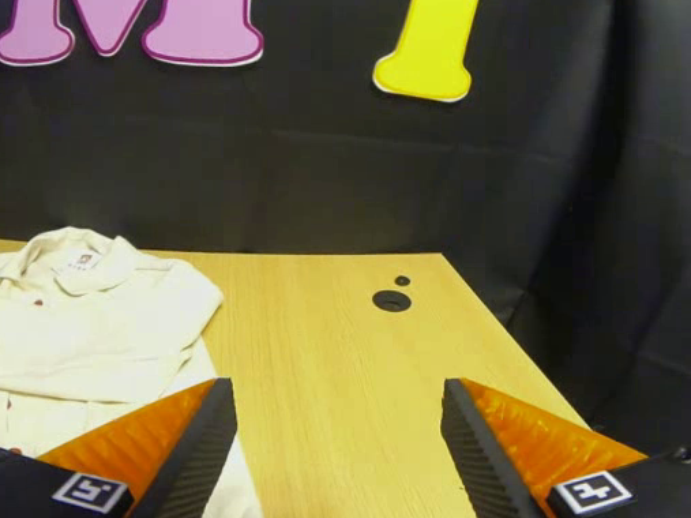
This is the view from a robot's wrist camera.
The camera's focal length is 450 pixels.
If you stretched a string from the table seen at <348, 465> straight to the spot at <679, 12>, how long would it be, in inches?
Somewhere around 34.3 inches.
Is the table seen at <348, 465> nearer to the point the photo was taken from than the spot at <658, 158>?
yes
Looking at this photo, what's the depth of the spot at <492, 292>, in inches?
It's roughly 34.4 inches from the lens.
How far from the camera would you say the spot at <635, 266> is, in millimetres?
Maybe 623 millimetres.
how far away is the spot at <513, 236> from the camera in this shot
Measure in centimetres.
About 79.0 centimetres from the camera.
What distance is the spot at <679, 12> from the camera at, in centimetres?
It's 45.6 centimetres away.
